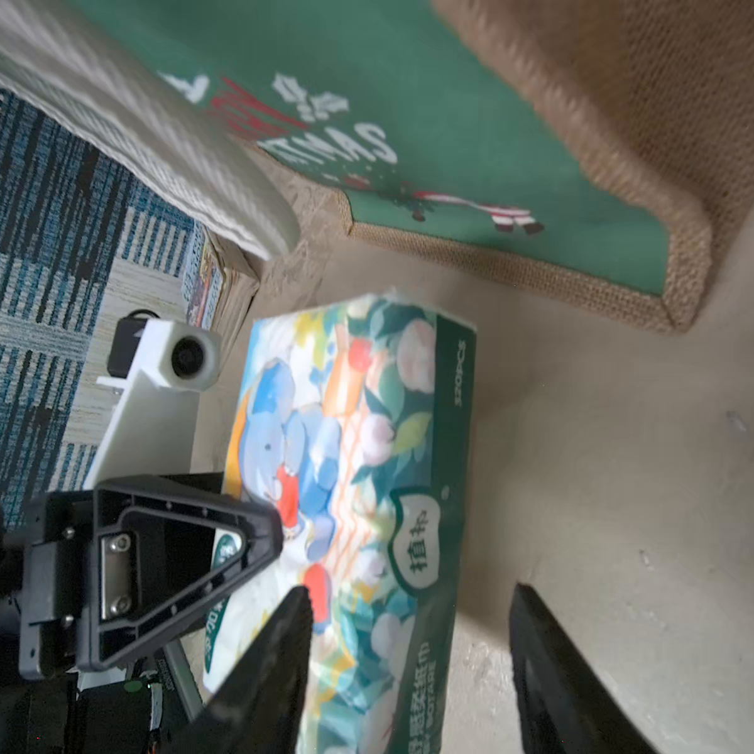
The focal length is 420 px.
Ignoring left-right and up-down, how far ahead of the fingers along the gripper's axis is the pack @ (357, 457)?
4.5 centimetres

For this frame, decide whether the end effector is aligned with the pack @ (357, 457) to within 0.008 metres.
no

